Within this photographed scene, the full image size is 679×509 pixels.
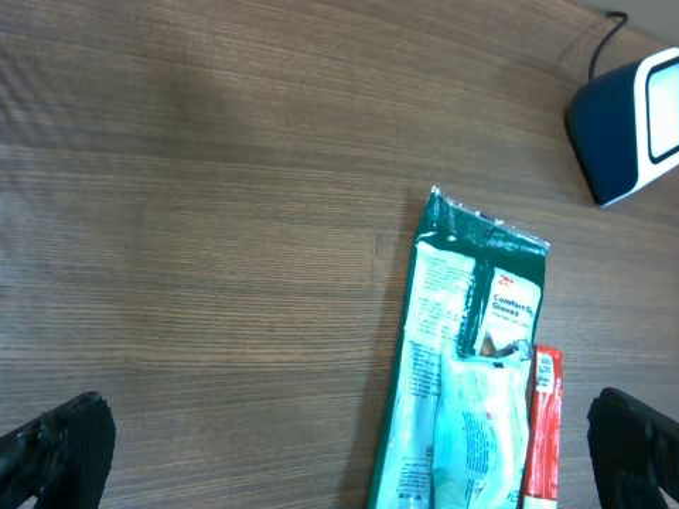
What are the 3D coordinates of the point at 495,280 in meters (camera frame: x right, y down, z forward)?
(0.127, 0.021, 0.370)

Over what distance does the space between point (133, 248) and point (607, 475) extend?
0.274m

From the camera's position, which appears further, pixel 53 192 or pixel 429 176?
pixel 429 176

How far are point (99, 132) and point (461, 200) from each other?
0.901ft

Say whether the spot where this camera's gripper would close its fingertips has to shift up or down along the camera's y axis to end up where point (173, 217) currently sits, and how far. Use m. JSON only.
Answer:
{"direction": "up", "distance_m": 0.058}

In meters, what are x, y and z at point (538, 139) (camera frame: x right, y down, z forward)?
(0.192, -0.111, 0.437)

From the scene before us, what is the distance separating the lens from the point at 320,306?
1.073 feet

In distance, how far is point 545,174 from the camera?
433 millimetres

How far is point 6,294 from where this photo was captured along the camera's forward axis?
0.259 metres

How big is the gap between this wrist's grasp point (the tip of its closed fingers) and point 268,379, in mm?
222

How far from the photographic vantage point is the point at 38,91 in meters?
0.281

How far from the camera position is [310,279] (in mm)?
327

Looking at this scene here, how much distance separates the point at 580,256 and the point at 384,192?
0.217 meters

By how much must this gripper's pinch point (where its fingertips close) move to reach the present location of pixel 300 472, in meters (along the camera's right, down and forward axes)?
(-0.028, 0.111, 0.209)

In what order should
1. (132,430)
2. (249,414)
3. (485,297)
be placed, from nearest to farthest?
(132,430) → (249,414) → (485,297)

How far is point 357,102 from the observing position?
1.197 ft

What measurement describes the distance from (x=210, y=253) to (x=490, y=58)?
0.318m

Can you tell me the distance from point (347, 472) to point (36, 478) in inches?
10.75

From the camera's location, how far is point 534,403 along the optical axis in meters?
0.374

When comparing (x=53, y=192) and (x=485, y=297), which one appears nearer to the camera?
(x=53, y=192)

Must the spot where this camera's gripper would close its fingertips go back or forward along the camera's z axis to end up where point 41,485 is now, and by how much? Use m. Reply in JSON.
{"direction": "back", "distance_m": 0.019}

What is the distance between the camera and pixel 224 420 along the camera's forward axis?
29.2 cm

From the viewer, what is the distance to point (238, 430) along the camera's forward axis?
0.965 feet

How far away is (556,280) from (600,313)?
0.205 feet

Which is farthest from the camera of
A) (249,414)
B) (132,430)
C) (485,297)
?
(485,297)

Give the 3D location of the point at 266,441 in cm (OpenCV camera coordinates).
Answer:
(-4.7, 12.2, 29.9)

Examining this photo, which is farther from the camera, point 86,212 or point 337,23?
point 337,23
